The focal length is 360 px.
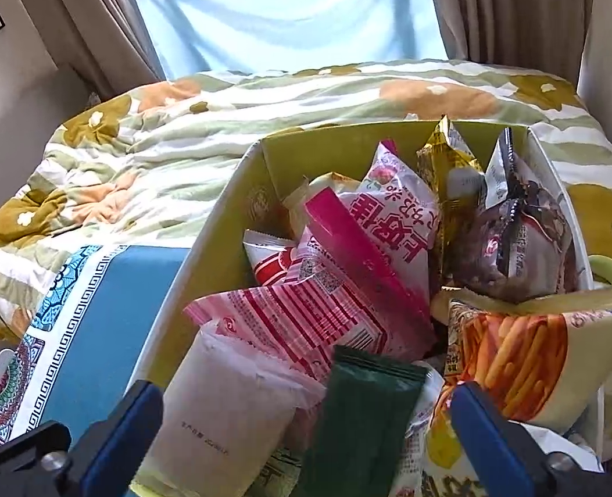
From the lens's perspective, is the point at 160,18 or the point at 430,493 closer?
the point at 430,493

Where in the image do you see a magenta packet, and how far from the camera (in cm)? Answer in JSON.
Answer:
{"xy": [396, 221], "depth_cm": 19.7}

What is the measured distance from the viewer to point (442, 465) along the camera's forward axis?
111 mm

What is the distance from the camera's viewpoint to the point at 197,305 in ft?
0.67

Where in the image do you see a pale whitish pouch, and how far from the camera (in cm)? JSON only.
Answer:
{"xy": [222, 436], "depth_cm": 15.1}

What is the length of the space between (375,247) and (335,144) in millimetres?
146

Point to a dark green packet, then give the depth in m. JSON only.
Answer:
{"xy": [361, 442], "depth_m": 0.159}

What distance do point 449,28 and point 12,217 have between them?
159.3cm

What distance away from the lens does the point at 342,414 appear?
0.16 meters

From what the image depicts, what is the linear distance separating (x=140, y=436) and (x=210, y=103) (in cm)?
114.4

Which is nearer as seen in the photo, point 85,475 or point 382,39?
point 85,475

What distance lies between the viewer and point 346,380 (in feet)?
0.55

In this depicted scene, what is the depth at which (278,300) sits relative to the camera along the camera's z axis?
0.619ft

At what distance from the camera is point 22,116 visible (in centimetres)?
105.5

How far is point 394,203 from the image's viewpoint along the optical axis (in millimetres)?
197

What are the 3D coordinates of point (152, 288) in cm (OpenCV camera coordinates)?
(-18.9, 4.6, 41.0)

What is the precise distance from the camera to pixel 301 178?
13.01 inches

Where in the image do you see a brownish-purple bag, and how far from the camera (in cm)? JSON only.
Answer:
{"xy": [524, 239], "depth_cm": 13.5}

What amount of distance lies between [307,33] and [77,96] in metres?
1.07

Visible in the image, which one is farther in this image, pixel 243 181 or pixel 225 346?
pixel 243 181

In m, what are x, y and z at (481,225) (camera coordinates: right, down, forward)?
(0.091, -0.014, 0.170)
